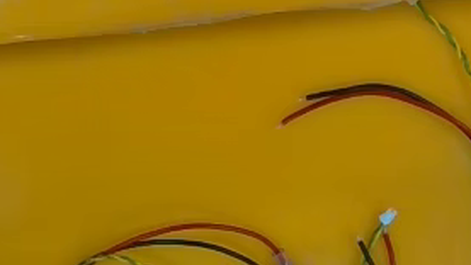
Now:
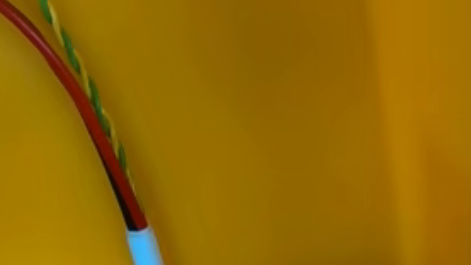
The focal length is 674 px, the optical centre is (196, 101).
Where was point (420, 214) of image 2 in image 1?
out of view
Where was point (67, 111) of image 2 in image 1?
out of view
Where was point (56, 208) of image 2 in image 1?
[470, 230]
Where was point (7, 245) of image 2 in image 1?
[441, 245]
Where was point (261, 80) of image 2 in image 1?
out of view
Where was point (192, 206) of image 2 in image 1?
out of view
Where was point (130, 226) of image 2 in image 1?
out of view
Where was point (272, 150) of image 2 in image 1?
out of view
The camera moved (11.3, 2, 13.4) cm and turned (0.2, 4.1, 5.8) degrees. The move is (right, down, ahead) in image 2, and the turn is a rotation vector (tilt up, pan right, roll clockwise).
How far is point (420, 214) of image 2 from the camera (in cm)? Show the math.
Same point in image 1: out of view, so can't triangulate
Depth by eye ≈ 11.8 cm
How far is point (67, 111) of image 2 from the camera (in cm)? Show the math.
Same point in image 1: out of view, so can't triangulate
Depth by eye ≈ 11.7 cm
